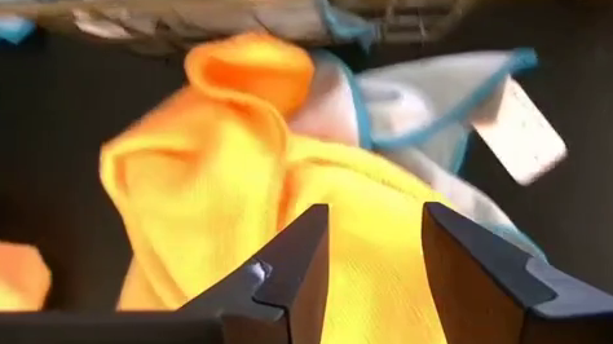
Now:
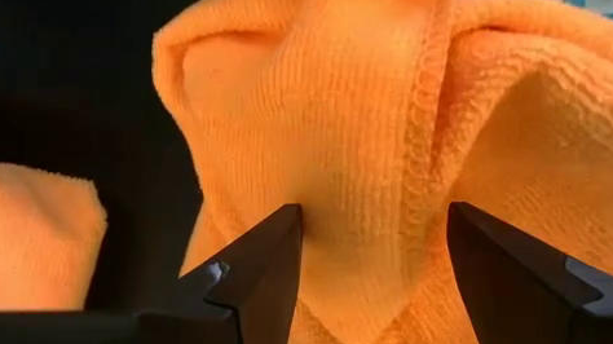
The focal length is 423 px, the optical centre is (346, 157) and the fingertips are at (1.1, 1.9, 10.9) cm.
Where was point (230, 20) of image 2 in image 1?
[160, 143]
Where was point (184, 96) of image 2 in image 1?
[126, 190]
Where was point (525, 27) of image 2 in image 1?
[328, 162]
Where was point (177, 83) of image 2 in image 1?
[121, 181]
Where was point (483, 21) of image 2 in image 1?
[306, 158]
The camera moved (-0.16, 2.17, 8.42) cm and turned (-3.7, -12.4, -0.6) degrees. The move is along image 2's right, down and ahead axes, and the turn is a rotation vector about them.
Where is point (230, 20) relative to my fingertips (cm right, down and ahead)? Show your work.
Same point in image 1: (160, 143)
Lens distortion: small
Corrected for the turn = (160, 143) rotated by (3.7, 12.4, 0.6) degrees = (261, 116)
Disparity in y = 116 - 20 = 96 px
Pixels from centre = 116 - 157 = -41 px
Depth = (focal length · move down - pixels from centre · move ahead) / disparity = (423 · 2.17 - (-41) · 8.42) / 96 = (917.91 - (-345.22)) / 96 = 1263.13 / 96 = 13.2 cm
Right of the camera = (x - centre x) · depth / focal length = (230 - 346) · 13.2 / 423 = -3.6 cm
Down from the camera = (y - centre y) · depth / focal length = (20 - 157) · 13.2 / 423 = -4.3 cm
Offset = (right, down, depth) - fingertips = (-3.6, -4.3, 13.2) - (1.1, 1.9, 10.9) = (-4.7, -6.2, 2.3) cm
Would the fingertips close on that exact spot? no
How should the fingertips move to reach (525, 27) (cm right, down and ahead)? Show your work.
Same point in image 1: (328, 162)
Lens distortion: small
Corrected for the turn = (328, 162) rotated by (3.7, 12.4, 0.6) degrees = (420, 135)
Disparity in y = 135 - 27 = 108 px
Pixels from centre = 135 - 157 = -22 px
Depth = (focal length · move down - pixels from centre · move ahead) / disparity = (423 · 2.17 - (-22) · 8.42) / 108 = (917.91 - (-185.24)) / 108 = 1103.15 / 108 = 10.2 cm
Right of the camera = (x - centre x) · depth / focal length = (525 - 346) · 10.2 / 423 = 4.3 cm
Down from the camera = (y - centre y) · depth / focal length = (27 - 157) · 10.2 / 423 = -3.1 cm
Offset = (right, down, depth) - fingertips = (4.3, -3.1, 10.2) - (1.1, 1.9, 10.9) = (3.2, -5.0, -0.7) cm
Would the fingertips close on that exact spot? no
